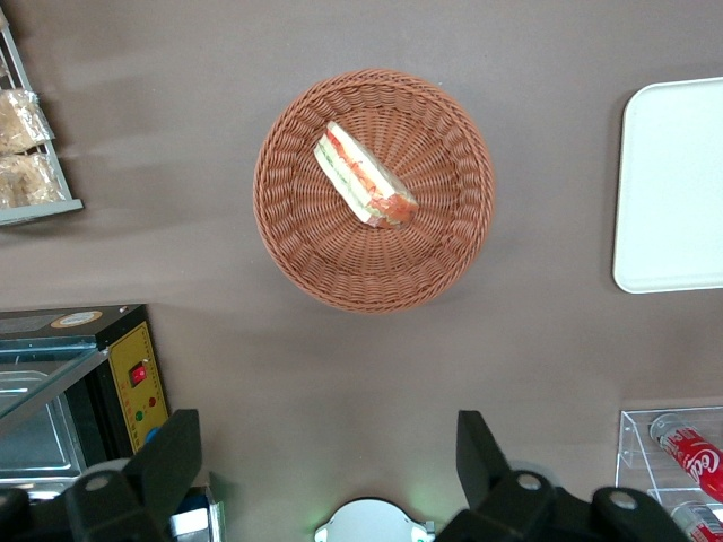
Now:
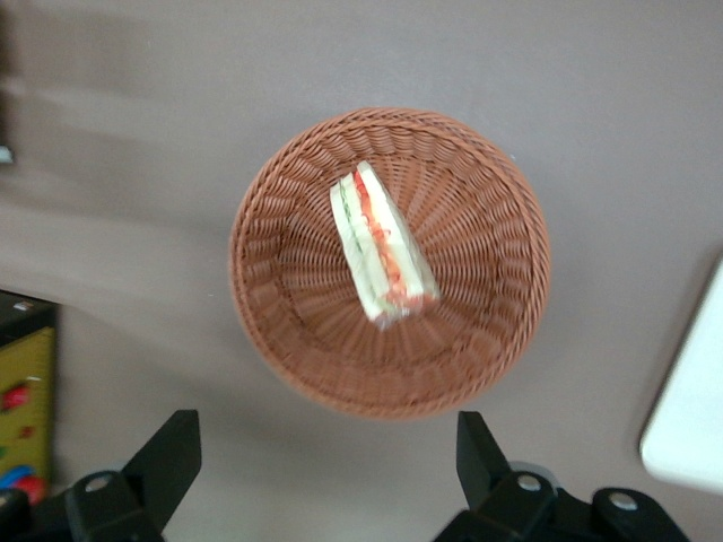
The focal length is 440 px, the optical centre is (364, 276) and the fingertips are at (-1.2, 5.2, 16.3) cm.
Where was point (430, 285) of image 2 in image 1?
[404, 192]
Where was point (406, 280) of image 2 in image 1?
[381, 188]
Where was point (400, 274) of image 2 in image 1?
[376, 186]
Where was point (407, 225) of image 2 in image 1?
[376, 157]
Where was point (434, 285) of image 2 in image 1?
[408, 194]
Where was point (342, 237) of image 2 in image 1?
[331, 178]
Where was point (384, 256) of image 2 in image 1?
[362, 178]
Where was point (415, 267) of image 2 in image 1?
[385, 178]
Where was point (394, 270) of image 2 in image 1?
[371, 185]
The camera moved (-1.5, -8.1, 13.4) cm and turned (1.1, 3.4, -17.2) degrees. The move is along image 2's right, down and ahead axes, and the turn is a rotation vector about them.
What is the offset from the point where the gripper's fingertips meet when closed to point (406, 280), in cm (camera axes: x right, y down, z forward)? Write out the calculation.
Match in image 1: (381, 188)
Lens distortion: small
With the camera's turn undone = (381, 188) rotated by (-1.1, -3.4, 17.2) degrees = (379, 202)
Parallax in y = 202 − 280 = -78 px
Pixels from centre = 202 − 276 = -74 px
Depth = (focal length × move down − pixels from centre × move ahead) ÷ parallax = (440 × (-8.1) − (-74) × 13.4) ÷ (-78) = (-3564 − (-991.6)) ÷ (-78) = -2572.4 ÷ (-78) = 33.0 cm
Right of the camera = (x − centre x) × depth ÷ focal length = (406 − 364) × 33.0 ÷ 440 = 3.1 cm
Down from the camera = (y − centre y) × depth ÷ focal length = (280 − 276) × 33.0 ÷ 440 = 0.3 cm
Offset = (right, down, depth) − fingertips = (3.1, 0.3, 33.0) − (-1.2, 5.2, 16.3) = (4.3, -4.9, 16.7) cm
Between the fingers? no
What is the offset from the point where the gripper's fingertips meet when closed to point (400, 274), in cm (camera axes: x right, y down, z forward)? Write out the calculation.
Match in image 1: (376, 186)
Lens distortion: small
With the camera's turn undone = (376, 186) rotated by (-1.1, -3.4, 17.2) degrees = (375, 198)
Parallax in y = 198 − 274 = -76 px
Pixels from centre = 198 − 276 = -78 px
Depth = (focal length × move down − pixels from centre × move ahead) ÷ parallax = (440 × (-8.1) − (-78) × 13.4) ÷ (-76) = (-3564 − (-1045.2)) ÷ (-76) = -2518.8 ÷ (-76) = 33.1 cm
Right of the camera = (x − centre x) × depth ÷ focal length = (400 − 364) × 33.1 ÷ 440 = 2.7 cm
Down from the camera = (y − centre y) × depth ÷ focal length = (274 − 276) × 33.1 ÷ 440 = -0.2 cm
Offset = (right, down, depth) − fingertips = (2.7, -0.2, 33.1) − (-1.2, 5.2, 16.3) = (3.9, -5.4, 16.8) cm
Between the fingers? no
